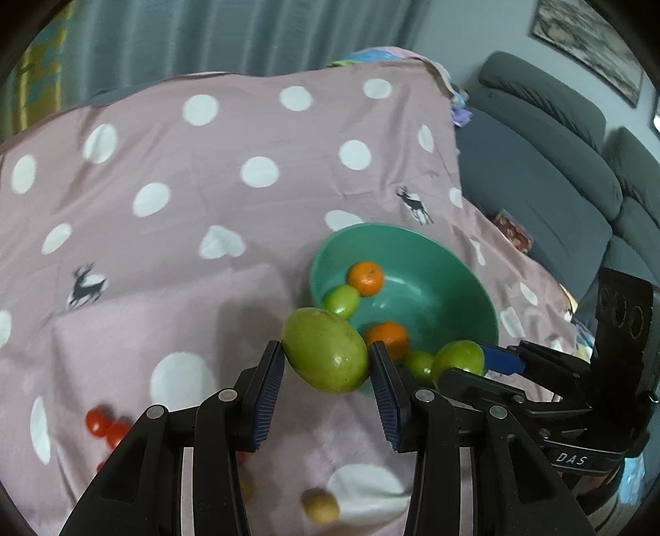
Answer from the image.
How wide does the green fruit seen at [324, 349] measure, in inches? 1.2in
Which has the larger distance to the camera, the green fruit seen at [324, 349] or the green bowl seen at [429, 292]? the green bowl
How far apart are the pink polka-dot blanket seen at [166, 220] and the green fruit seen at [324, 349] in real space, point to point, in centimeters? 34.0cm
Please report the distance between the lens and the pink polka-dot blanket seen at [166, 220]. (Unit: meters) 0.313m
